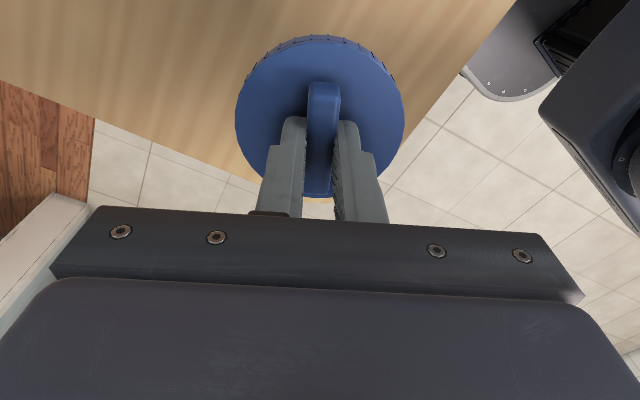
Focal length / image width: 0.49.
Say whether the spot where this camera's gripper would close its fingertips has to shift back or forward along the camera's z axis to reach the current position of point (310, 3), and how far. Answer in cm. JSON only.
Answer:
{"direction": "forward", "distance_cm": 5.3}

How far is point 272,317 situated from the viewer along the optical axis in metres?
0.057

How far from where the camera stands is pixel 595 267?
1.661 m

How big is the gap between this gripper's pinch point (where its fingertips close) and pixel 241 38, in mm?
120

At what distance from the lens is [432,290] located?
67 mm

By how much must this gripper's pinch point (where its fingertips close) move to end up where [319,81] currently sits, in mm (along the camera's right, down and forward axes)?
(0, -22, -14)

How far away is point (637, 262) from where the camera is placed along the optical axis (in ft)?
5.368

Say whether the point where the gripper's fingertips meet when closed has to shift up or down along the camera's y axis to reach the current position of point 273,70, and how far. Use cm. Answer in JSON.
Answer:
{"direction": "up", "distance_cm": 2.6}

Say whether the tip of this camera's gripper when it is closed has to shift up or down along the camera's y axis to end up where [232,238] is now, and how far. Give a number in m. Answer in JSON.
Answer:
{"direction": "down", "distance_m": 0.041}

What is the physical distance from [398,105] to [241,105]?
75 millimetres

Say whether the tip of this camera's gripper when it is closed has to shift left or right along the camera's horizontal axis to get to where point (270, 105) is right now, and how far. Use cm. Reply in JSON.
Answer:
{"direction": "left", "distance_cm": 2.4}

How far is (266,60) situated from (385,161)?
7.9 centimetres

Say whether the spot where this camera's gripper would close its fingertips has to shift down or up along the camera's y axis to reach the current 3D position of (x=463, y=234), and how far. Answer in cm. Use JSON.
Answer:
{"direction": "down", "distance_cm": 4.0}

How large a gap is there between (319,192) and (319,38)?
0.071m

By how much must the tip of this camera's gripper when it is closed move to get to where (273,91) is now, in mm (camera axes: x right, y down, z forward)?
(-22, -19, -11)

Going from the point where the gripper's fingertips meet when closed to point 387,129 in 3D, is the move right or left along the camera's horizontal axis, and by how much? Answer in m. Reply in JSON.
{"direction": "right", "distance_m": 0.034}

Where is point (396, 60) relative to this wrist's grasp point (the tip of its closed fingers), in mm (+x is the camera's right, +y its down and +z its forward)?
(57, -71, 76)

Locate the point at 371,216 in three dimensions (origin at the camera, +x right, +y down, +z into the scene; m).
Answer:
(0.016, 0.005, 0.101)

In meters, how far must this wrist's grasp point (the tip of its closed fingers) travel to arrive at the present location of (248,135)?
0.037

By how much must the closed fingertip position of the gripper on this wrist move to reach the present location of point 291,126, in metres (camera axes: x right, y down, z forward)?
(-0.013, -0.001, -0.017)
